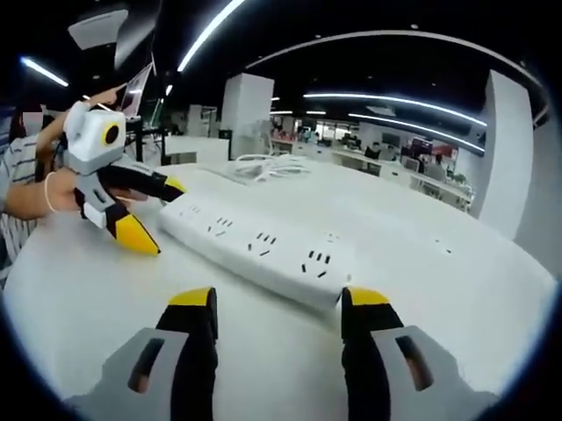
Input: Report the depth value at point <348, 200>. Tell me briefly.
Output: The depth is 373 mm.
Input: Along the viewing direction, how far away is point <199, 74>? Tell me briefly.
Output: It's 3717 mm away.
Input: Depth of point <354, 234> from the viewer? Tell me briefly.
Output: Roughly 235 mm from the viewpoint.
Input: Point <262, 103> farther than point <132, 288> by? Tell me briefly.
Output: Just about 4080 mm.
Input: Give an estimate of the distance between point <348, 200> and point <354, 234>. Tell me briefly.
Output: Best guess: 154 mm.
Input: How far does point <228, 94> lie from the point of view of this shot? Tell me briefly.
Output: I'd say 4057 mm.
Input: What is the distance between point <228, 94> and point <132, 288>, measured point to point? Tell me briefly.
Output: It's about 5141 mm.
